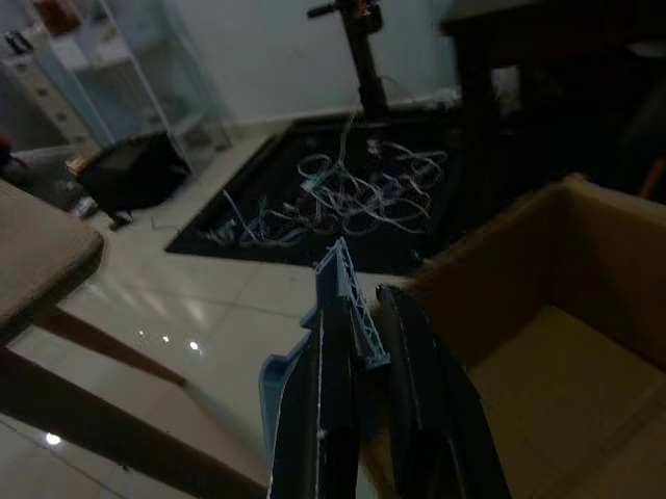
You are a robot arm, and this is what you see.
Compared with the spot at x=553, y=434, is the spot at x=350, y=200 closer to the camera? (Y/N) N
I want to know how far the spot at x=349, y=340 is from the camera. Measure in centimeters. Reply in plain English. From where the picture was taken, the spot at x=349, y=340 is about 8.5 centimeters away.
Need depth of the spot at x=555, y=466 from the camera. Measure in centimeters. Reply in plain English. The spot at x=555, y=466 appears at a camera distance of 38.6 centimeters.
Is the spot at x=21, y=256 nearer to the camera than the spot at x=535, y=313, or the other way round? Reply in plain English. Looking at the spot at x=535, y=313 and the spot at x=21, y=256, the camera sits closer to the spot at x=21, y=256.
